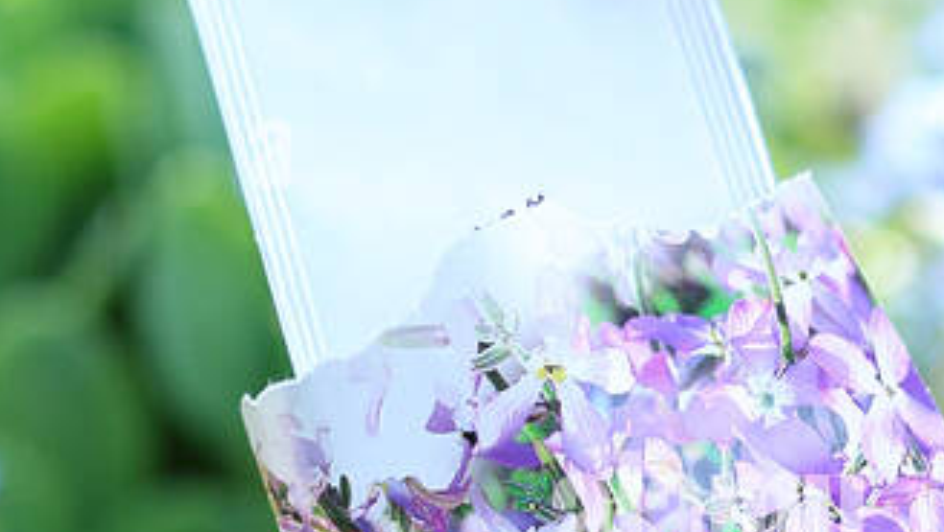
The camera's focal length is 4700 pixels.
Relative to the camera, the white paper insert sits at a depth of 52.4 cm.
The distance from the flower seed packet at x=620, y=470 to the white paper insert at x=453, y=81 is 6.1 cm.
